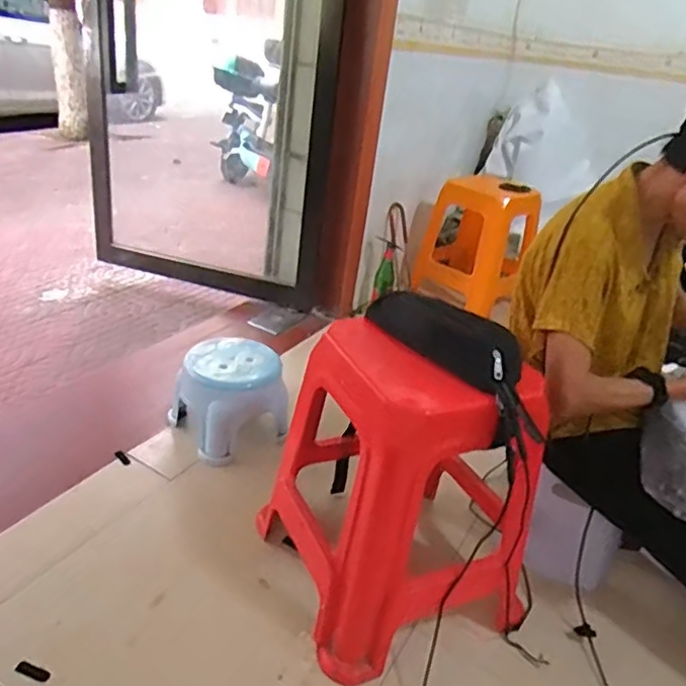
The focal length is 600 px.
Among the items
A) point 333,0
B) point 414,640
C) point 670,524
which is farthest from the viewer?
point 333,0

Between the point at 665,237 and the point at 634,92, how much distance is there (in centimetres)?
166.7

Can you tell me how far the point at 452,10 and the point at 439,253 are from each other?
0.869 meters

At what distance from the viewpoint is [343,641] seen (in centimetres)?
95.9

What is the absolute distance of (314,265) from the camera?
1979 millimetres

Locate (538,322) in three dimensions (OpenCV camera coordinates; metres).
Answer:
(0.322, -0.035, 1.012)

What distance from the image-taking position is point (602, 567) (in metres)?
1.164

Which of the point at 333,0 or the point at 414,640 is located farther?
the point at 333,0

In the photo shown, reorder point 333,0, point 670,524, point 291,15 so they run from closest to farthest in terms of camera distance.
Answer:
point 670,524, point 333,0, point 291,15

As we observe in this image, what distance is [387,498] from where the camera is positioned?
865 mm

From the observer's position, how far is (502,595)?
106.1cm

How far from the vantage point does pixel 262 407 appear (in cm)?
137.4

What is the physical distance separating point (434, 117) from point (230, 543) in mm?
1864

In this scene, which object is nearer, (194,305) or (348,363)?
(348,363)

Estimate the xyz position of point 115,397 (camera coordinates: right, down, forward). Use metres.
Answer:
(-0.571, 0.136, 1.486)

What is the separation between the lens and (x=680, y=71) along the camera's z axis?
232.1 cm

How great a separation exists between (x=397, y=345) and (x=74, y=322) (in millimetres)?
1227

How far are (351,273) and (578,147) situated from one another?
1.241m

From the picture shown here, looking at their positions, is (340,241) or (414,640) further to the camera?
(340,241)

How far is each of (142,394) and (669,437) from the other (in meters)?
1.137

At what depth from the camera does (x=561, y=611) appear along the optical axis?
1.121 meters

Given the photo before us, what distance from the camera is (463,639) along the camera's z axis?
1031 mm

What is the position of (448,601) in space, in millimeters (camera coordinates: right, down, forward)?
(164, 403, 960)
